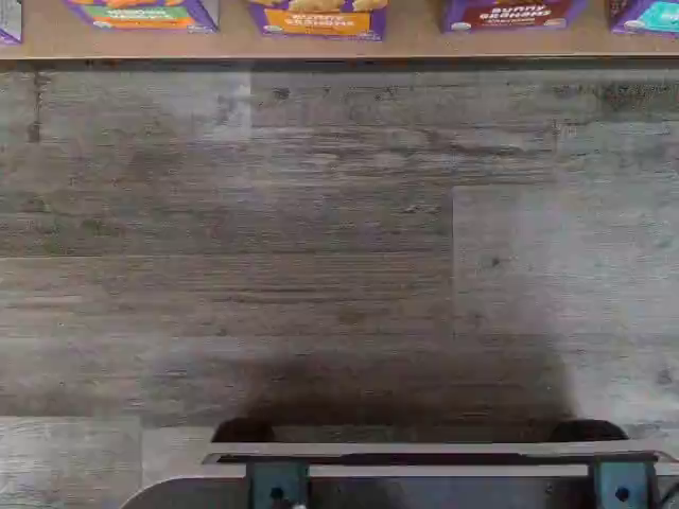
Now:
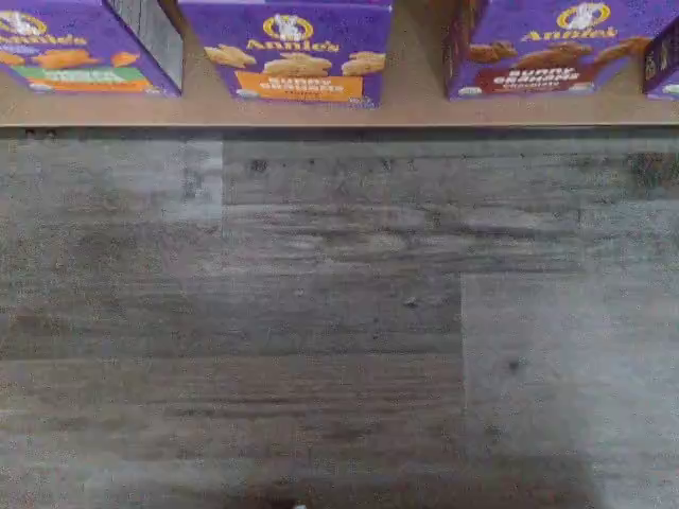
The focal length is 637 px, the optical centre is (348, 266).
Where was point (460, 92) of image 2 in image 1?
[453, 27]
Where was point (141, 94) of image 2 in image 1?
[186, 31]
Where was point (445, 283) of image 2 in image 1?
[439, 194]
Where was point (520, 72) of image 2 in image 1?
[501, 9]
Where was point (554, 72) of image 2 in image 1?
[529, 9]
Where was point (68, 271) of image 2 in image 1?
[124, 183]
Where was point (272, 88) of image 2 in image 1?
[294, 24]
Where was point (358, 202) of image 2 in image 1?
[366, 124]
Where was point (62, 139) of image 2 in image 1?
[116, 70]
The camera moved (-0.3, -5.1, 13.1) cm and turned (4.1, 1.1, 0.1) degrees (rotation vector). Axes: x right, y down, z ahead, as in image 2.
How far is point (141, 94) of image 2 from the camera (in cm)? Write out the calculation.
In image 1: (186, 31)
Lens distortion: small
With the camera's turn undone = (186, 31) rotated by (-4.1, -1.1, -0.1) degrees = (176, 81)
Shift in x = 176 − 141 = 35 px
Pixels from centre = 176 − 348 = -172 px
Depth = (focal length × move right − pixels from centre × move ahead) ÷ shift = (637 × (-0.3) − (-172) × 13.1) ÷ 35 = (-191.1 − (-2253.2)) ÷ 35 = 2062.1 ÷ 35 = 58.9 cm
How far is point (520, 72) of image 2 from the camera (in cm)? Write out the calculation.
In image 1: (501, 9)
Lens distortion: small
With the camera's turn undone = (501, 9) rotated by (-4.1, -1.1, -0.1) degrees = (484, 61)
Shift in x = 484 − 520 = -36 px
Pixels from centre = 484 − 348 = 136 px
Depth = (focal length × move right − pixels from centre × move ahead) ÷ shift = (637 × (-0.3) − 136 × 13.1) ÷ (-36) = (-191.1 − 1781.6) ÷ (-36) = -1972.7 ÷ (-36) = 54.8 cm
